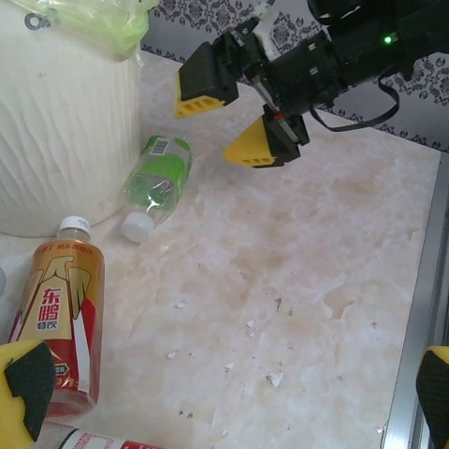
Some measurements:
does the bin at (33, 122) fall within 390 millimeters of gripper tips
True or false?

true

